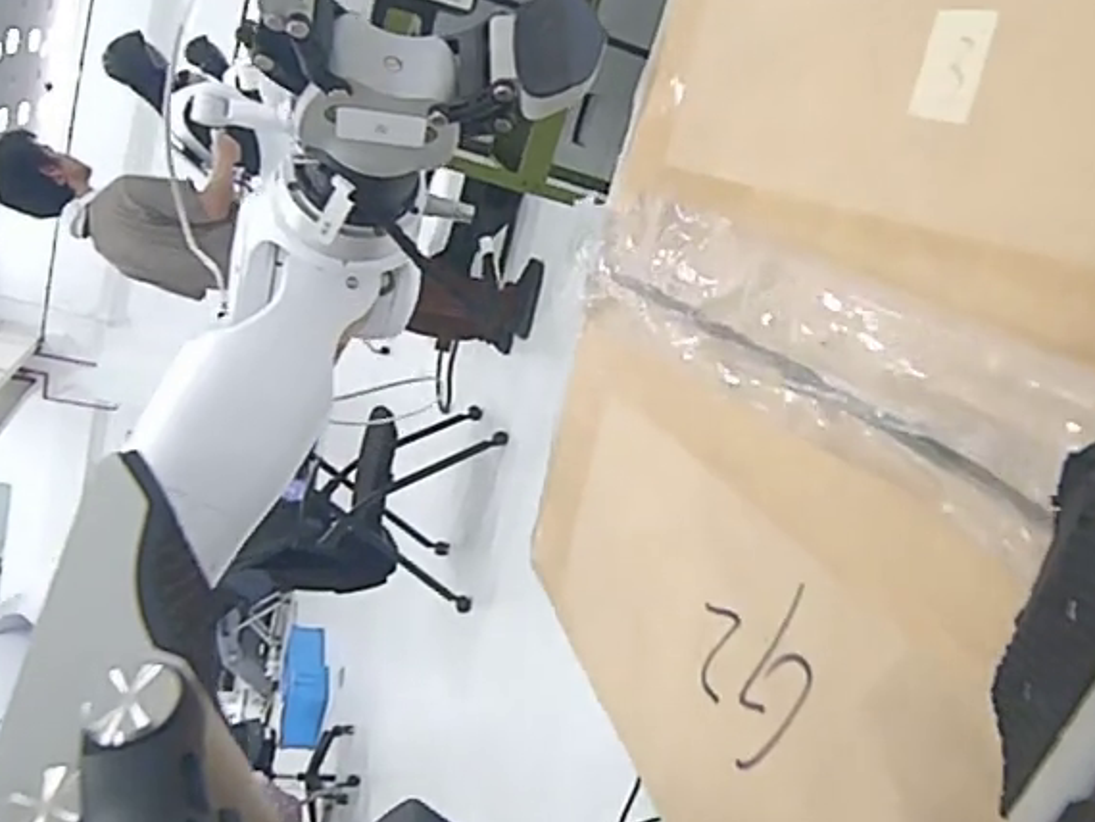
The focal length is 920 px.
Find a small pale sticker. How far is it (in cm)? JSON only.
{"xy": [963, 35], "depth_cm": 17.1}
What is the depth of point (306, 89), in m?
0.398
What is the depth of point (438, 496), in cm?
348.3
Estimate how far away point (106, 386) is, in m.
5.207
